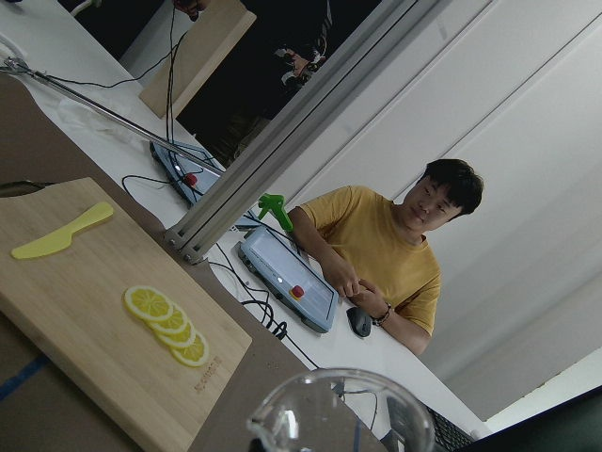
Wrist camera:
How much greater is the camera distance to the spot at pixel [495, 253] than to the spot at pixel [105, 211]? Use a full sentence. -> Seen from the camera, the spot at pixel [495, 253] lies further off than the spot at pixel [105, 211] by about 1.95 meters.
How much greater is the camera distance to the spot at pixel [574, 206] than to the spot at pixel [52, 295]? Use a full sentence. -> Seen from the camera, the spot at pixel [574, 206] lies further off than the spot at pixel [52, 295] by about 1.96 meters.
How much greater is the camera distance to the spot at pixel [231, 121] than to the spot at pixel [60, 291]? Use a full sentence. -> Seen from the camera, the spot at pixel [231, 121] lies further off than the spot at pixel [60, 291] by about 1.15 meters.
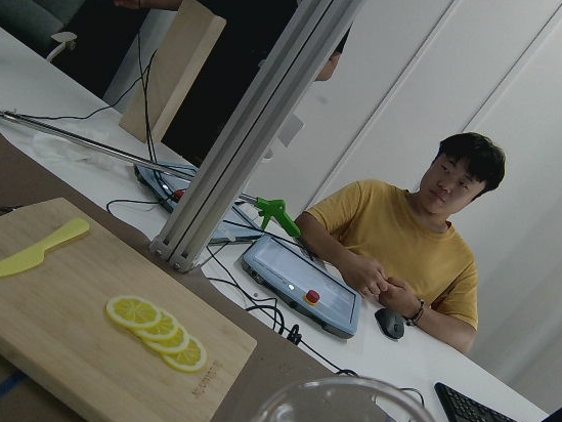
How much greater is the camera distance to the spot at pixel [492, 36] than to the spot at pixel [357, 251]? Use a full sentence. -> Seen from the camera, the spot at pixel [492, 36] lies further off than the spot at pixel [357, 251] by about 0.79 meters.
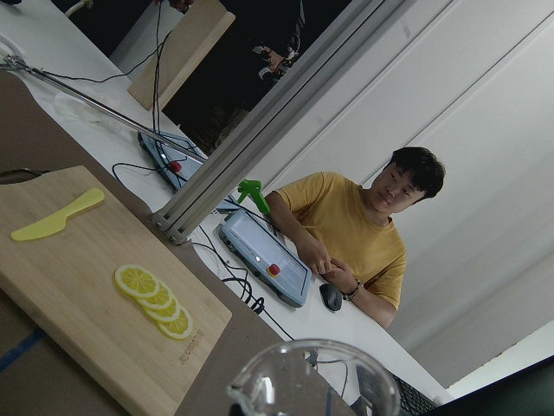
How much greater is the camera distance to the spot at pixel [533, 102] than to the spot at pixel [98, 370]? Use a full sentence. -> Seen from the camera, the spot at pixel [533, 102] lies further off than the spot at pixel [98, 370] by about 1.86 meters.
